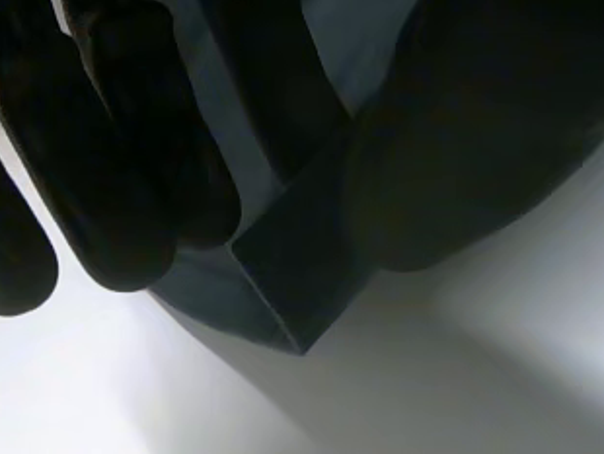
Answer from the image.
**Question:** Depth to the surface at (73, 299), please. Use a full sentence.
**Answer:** The surface at (73, 299) appears at a camera distance of 0.377 m.

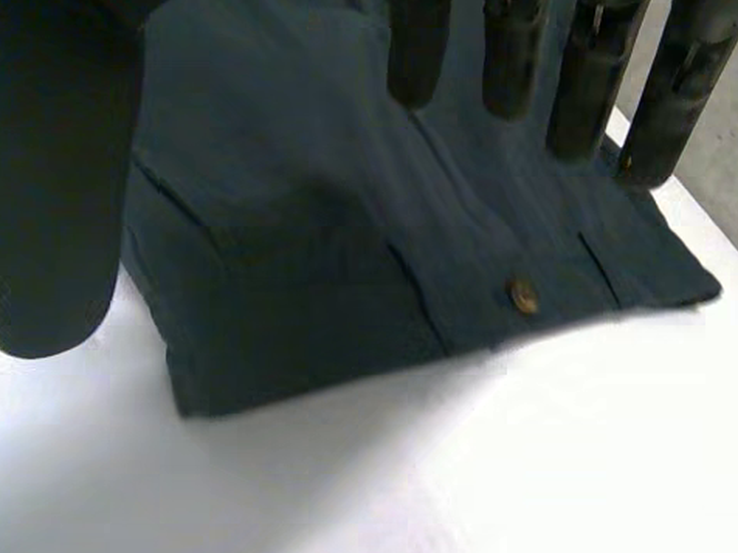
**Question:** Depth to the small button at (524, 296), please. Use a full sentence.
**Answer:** The small button at (524, 296) appears at a camera distance of 0.306 m.

